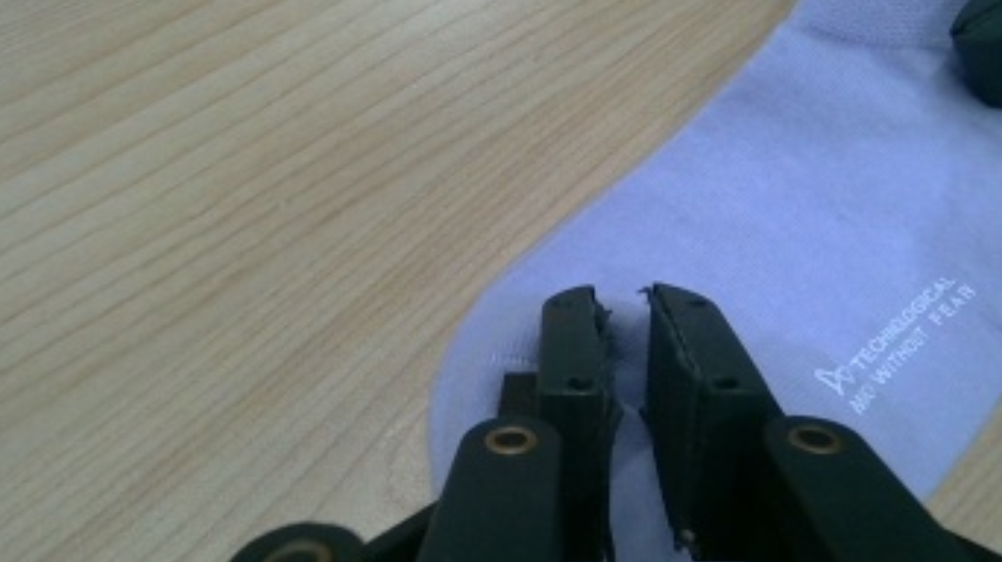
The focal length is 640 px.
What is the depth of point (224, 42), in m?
0.157
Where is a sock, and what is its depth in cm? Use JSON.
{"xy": [895, 223], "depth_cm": 12.2}
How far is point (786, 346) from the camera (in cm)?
10.5
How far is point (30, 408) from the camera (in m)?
0.118
